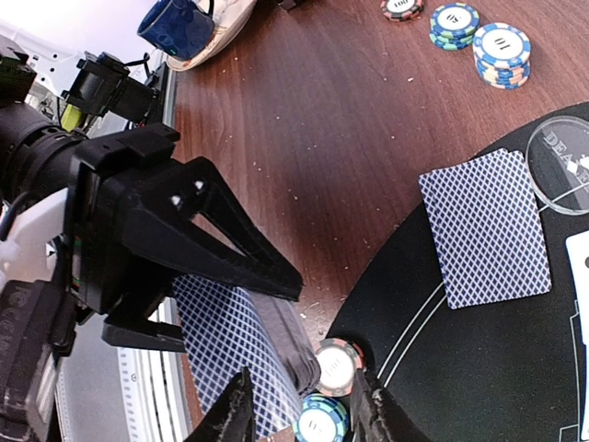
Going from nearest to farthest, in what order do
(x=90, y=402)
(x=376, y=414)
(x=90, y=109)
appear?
(x=376, y=414) < (x=90, y=109) < (x=90, y=402)

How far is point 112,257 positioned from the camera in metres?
0.110

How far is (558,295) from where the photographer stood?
0.128 metres

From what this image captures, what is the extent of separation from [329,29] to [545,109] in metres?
0.216

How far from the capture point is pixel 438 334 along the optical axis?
16.2 cm

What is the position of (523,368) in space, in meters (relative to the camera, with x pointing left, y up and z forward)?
(-0.124, -0.083, 0.128)

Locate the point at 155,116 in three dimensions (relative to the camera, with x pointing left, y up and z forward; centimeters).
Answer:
(21.4, 15.2, 41.7)

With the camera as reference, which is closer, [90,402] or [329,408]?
[329,408]

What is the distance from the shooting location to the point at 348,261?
20.9cm

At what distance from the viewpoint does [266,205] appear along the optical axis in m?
0.262

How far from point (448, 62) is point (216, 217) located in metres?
0.200

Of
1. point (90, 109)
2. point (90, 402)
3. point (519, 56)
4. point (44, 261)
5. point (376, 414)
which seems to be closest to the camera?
point (376, 414)

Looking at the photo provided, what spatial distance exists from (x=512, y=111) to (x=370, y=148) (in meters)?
0.106

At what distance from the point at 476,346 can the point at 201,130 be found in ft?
1.134

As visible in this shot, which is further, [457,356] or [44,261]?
[457,356]

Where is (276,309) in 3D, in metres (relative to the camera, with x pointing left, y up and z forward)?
(0.009, -0.036, 0.121)

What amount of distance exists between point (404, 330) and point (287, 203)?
0.433ft

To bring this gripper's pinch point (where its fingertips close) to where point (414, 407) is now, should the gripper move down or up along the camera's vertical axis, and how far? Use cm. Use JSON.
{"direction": "down", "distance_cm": 6.0}

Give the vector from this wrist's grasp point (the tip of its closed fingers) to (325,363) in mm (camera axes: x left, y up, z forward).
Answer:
(-15, -38, 94)

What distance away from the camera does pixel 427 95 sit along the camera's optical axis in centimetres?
20.3

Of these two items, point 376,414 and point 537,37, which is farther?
point 537,37

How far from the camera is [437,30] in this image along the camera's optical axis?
195 millimetres

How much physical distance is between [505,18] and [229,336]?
0.951ft

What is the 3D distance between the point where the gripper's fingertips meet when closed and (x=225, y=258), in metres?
0.054

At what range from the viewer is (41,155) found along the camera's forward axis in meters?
0.112

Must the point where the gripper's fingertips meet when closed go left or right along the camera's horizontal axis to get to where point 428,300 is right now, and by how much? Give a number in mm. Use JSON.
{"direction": "right", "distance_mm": 75}

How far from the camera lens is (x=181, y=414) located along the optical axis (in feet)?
0.858
